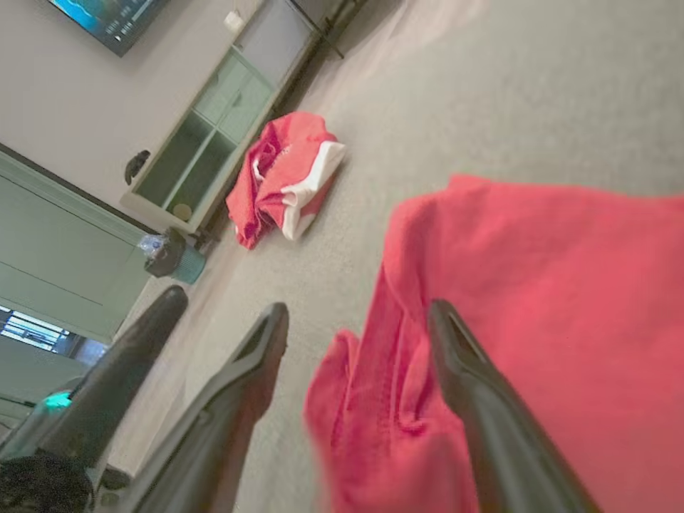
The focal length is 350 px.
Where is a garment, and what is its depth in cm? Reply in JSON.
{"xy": [294, 157], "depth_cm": 36.8}
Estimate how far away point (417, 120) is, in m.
0.291
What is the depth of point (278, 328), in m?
0.099
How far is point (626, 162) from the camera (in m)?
0.136
